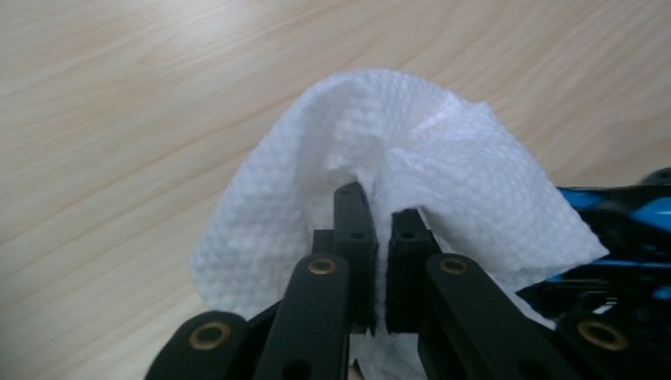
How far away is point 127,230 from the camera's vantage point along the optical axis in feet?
0.398

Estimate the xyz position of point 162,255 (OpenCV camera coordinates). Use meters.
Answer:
(-0.060, 0.023, 0.119)

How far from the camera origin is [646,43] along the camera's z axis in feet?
0.657

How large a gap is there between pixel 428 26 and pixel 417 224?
0.467ft

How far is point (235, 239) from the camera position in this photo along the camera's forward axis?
9.4cm

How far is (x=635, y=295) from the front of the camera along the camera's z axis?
3.62 inches

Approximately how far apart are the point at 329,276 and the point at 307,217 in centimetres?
3.7

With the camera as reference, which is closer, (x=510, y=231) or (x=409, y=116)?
(x=510, y=231)

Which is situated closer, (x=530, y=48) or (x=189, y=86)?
(x=189, y=86)

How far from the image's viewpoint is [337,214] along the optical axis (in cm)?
8.7

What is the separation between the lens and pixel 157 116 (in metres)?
0.141

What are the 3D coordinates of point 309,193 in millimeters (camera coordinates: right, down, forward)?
(-7, 1, 103)

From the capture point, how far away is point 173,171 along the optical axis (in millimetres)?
132

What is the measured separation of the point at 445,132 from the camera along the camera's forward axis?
0.373 feet

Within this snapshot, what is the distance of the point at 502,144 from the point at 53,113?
168 mm

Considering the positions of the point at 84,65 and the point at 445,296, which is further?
the point at 84,65

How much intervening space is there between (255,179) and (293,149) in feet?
0.044
